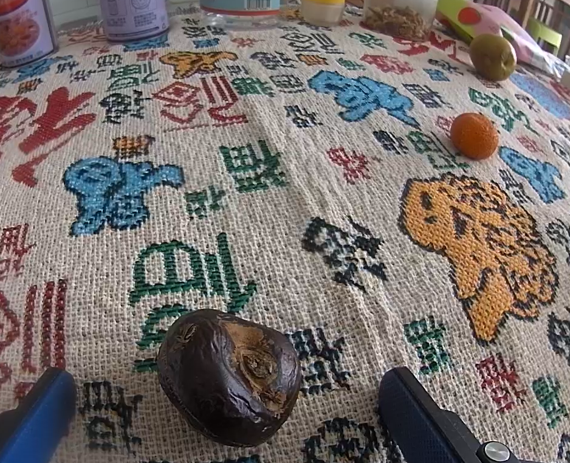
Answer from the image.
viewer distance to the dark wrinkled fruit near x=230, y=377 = 8.1 centimetres
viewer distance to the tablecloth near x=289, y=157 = 18.2 centimetres
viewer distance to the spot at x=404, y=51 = 33.0 centimetres
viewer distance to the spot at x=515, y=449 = 9.8 centimetres
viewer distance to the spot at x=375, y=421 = 10.4 centimetres
